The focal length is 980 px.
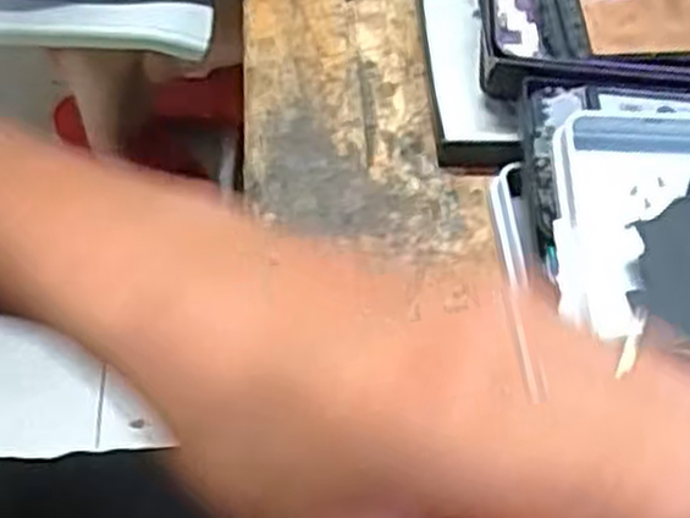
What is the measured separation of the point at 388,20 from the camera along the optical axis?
0.403 meters

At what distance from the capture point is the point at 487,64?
0.362 metres

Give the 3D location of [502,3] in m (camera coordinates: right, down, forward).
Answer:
(0.060, -0.098, 0.374)

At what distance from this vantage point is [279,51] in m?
0.391

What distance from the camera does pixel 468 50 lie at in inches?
15.37

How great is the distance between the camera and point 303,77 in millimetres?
387

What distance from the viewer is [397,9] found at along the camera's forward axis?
0.407 meters

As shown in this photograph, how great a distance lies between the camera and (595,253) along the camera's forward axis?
293 millimetres

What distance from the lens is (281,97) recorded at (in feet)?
1.246

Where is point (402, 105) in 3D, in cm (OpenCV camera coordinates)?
(2.2, -6.0, 38.0)

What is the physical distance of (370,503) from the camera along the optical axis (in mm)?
195

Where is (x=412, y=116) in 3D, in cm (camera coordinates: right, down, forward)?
(2.6, -5.5, 37.6)
